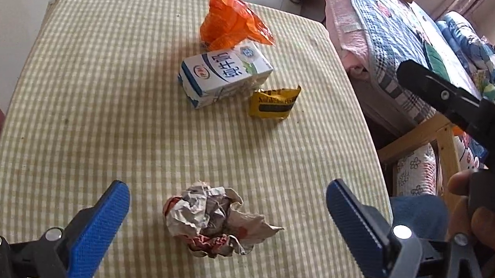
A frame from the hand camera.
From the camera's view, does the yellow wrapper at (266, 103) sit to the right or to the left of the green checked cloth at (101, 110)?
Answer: right
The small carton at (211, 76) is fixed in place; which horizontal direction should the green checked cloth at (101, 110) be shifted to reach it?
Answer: right
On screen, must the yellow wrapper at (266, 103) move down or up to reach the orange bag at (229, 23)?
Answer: up
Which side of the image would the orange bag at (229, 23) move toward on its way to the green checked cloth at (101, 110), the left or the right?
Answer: left
